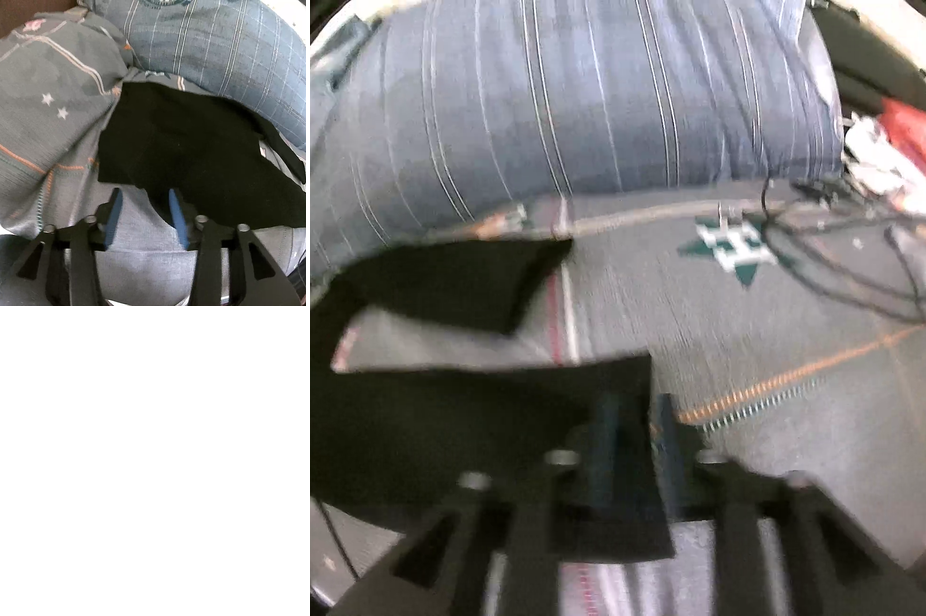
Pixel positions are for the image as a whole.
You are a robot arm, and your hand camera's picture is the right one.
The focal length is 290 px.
Query: The pants @ (x=425, y=416) or point (x=505, y=141): which one is nearer the camera?
Result: the pants @ (x=425, y=416)
Query: What's the straight distance from point (x=815, y=534) over to the pants @ (x=425, y=416)?
Result: 18.2 centimeters
Query: What's the depth of point (x=572, y=337) in this frame?
Result: 18.2 centimeters
Query: Depth reading at point (x=678, y=182)?
Result: 38.7 centimeters
Query: What's the camera's distance to point (x=535, y=150)?
Result: 33.4 centimeters
Query: Need depth of point (x=815, y=534) from the camera.
Result: 4.1 centimeters
Query: Find the real distance, not the image one, between point (x=535, y=150) and point (x=572, y=337).
Result: 28.6 centimeters
Query: Let me check the distance from point (x=505, y=141) to point (x=847, y=152).
Result: 55.7 centimeters
